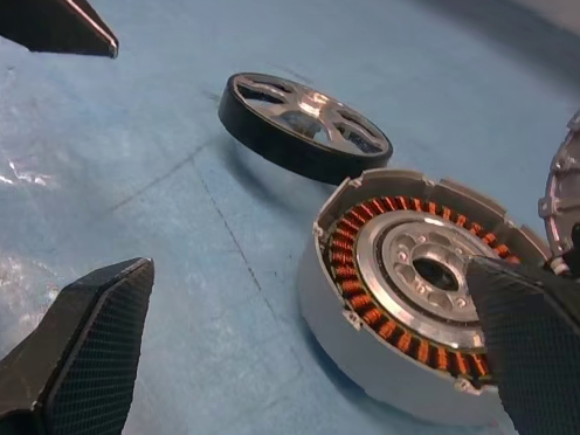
At what distance from the camera does the surface at (116, 309) appear? I need it in cm.
I'd estimate 8.0cm.
At what distance from the camera does the surface at (547, 199) appear? I need it in cm.
I'd estimate 17.6cm.
At what distance from the camera does the surface at (480, 384) appear? I need it in cm.
I'd estimate 14.3cm.
At what distance from the camera does the surface at (510, 308) appear? I need it in cm.
I'd estimate 8.8cm.
At what distance from the camera does the surface at (57, 188) appear? I need it in cm.
I'd estimate 18.4cm.
At what distance from the camera does the surface at (47, 132) appear? I need it in cm.
I'd estimate 20.6cm.
